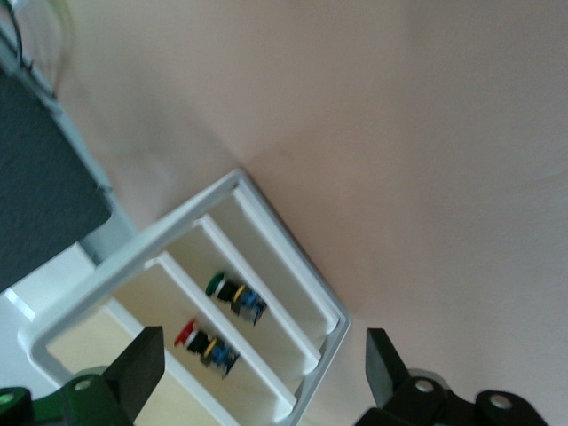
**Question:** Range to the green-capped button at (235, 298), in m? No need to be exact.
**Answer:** 0.43m from the camera.

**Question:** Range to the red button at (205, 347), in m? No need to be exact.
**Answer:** 0.42m from the camera.

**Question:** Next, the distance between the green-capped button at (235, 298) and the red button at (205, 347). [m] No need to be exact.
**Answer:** Looks like 0.07m.

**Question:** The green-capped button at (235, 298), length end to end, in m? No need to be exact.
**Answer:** Somewhere around 0.08m.

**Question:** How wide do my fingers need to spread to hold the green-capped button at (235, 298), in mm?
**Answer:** About 35mm across.

